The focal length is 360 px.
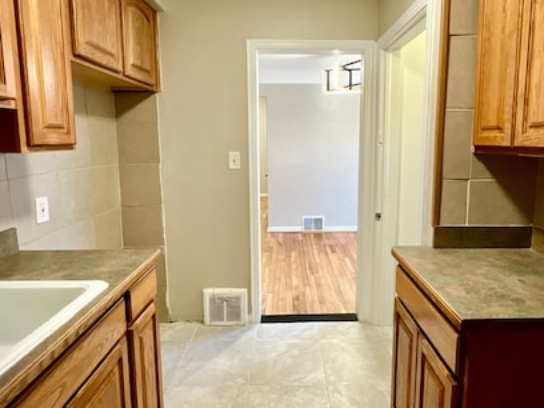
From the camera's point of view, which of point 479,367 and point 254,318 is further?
point 254,318

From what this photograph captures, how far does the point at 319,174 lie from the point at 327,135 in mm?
586

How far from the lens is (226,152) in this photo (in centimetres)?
249

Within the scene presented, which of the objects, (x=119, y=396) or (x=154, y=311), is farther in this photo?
(x=154, y=311)

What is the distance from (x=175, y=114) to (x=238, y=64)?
53 cm

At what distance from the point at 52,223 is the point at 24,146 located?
2.23 ft

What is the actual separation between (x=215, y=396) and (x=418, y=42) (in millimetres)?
2426

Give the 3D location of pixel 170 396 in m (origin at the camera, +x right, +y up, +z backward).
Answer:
(-0.52, -1.00, -2.01)

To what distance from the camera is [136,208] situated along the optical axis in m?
2.53

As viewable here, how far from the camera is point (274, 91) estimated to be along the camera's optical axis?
17.1 ft

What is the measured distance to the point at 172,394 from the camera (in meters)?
2.03

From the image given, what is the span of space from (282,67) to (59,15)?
3334mm

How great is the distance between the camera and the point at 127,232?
2.56m

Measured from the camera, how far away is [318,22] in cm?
229

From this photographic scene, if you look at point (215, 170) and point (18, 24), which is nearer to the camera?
point (18, 24)

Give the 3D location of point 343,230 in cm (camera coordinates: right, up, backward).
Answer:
(111, -38, -549)

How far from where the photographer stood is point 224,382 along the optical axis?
82.7 inches

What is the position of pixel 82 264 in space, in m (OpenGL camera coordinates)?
(-0.71, -0.22, -1.46)

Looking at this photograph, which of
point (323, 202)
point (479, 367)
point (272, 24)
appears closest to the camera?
point (479, 367)

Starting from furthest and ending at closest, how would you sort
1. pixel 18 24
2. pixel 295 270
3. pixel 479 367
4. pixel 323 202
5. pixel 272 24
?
pixel 323 202 → pixel 295 270 → pixel 272 24 → pixel 18 24 → pixel 479 367

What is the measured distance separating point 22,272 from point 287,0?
2.05 m

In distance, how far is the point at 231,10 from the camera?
231 centimetres

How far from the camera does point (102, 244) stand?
90.6 inches
